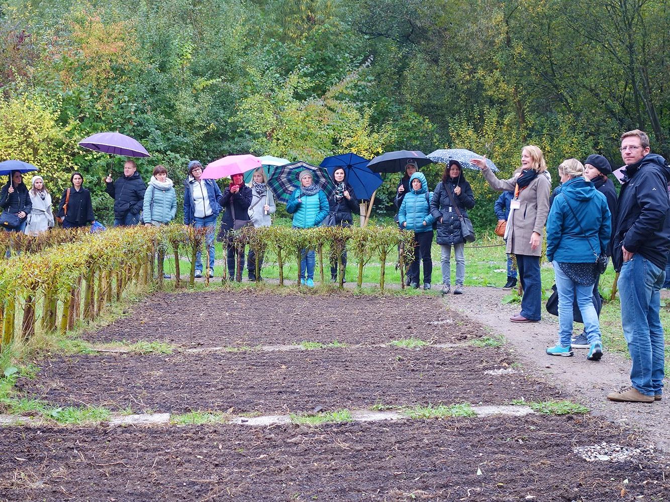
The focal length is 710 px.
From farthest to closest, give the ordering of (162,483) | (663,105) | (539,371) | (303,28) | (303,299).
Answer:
(303,28), (663,105), (303,299), (539,371), (162,483)

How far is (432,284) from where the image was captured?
1221 centimetres

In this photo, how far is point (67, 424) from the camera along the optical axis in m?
4.86

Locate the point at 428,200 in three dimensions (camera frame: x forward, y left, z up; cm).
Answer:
(1116, -147, 80)

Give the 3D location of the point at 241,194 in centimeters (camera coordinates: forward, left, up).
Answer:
(1183, 155, 95)

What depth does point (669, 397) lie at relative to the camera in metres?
5.43

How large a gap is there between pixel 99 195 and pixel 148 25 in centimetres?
623

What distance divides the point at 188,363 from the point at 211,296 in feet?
13.3

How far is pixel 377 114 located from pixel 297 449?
28.7 metres

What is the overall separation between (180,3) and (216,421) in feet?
89.0

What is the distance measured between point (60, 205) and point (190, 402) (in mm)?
9119

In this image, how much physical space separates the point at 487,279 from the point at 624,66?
43.1ft

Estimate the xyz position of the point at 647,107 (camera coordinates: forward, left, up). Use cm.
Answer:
(2283, -1001, 460)

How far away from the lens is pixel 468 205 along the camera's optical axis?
34.7ft

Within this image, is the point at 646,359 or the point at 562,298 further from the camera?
the point at 562,298

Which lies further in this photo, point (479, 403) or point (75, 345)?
point (75, 345)

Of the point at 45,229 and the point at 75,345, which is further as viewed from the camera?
the point at 45,229

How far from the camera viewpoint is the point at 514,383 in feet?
19.2

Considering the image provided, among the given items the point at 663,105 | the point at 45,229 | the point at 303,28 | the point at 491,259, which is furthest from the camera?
the point at 303,28

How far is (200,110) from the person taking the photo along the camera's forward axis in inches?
936

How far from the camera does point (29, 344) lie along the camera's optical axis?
22.1 feet

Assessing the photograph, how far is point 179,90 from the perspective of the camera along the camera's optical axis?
922 inches

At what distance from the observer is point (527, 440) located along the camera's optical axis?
4.54 m
